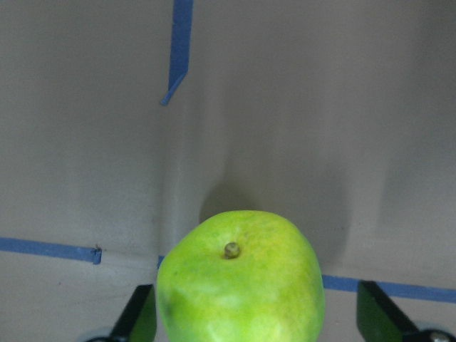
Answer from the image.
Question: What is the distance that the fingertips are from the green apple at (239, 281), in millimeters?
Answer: 24

